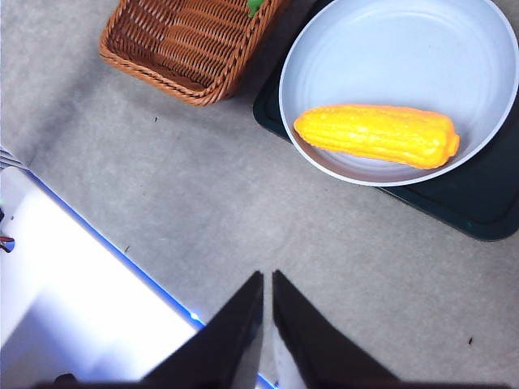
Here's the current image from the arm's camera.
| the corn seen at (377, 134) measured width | 4 centimetres |
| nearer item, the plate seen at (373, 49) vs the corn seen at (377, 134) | the corn |
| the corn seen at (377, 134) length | 13 centimetres |
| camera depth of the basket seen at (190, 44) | 44 centimetres |
